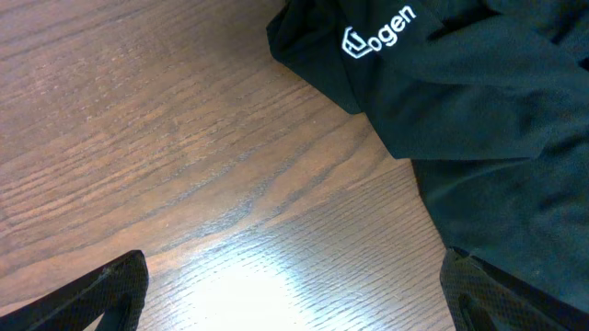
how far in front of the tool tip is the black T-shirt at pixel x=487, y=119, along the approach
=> Approximately 13.2 centimeters.
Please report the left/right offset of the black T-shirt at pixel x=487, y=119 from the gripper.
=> Roughly 13.7 centimeters right.
